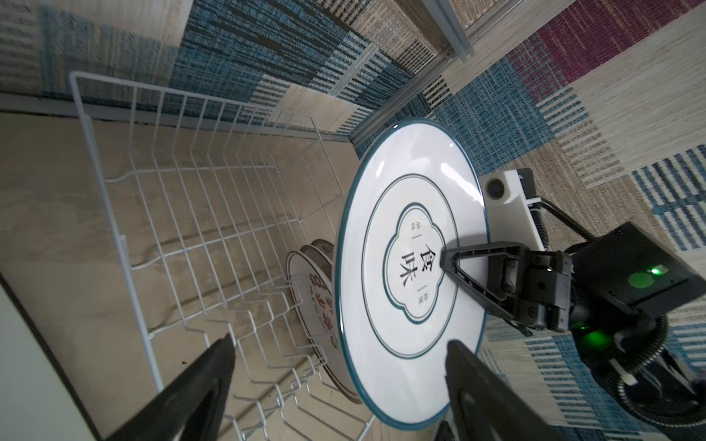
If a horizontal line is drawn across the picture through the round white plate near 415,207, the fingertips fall below it.
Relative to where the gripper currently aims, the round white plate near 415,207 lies 6.2 cm to the right and 0.5 cm up.
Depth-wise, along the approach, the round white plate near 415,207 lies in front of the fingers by 11.2 cm.
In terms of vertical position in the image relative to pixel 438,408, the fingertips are further up.
